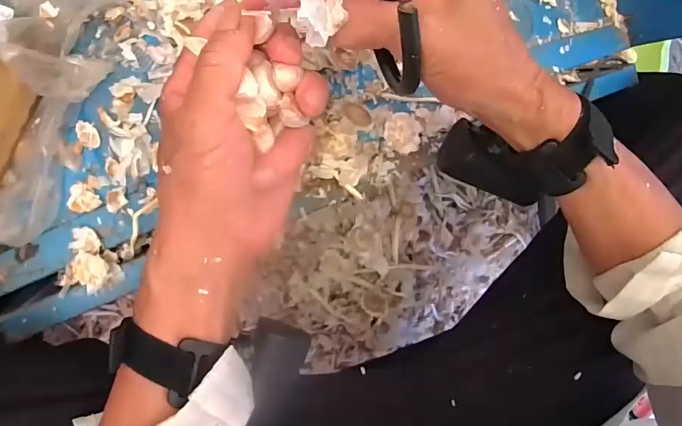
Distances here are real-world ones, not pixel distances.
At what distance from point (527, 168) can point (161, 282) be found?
19.5 centimetres

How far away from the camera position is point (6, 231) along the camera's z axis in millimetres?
216

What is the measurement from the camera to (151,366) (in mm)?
195

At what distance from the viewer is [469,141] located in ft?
0.860

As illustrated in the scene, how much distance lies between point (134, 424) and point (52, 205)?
5.60 inches

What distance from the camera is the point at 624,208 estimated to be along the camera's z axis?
219 mm

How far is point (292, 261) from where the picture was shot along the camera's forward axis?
48.0 cm

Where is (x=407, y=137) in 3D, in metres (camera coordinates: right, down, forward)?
(0.045, -0.050, 0.303)

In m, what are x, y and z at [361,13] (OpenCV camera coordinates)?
(0.011, -0.083, 0.180)

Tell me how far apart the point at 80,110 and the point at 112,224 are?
0.076 meters

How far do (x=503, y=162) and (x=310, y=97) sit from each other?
0.117 meters

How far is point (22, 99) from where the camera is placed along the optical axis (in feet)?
0.696

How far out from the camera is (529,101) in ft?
0.648

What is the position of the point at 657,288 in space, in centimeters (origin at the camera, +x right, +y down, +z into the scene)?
(18.3, 4.1, 21.4)

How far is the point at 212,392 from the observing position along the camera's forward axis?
19.5cm

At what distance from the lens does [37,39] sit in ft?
0.667
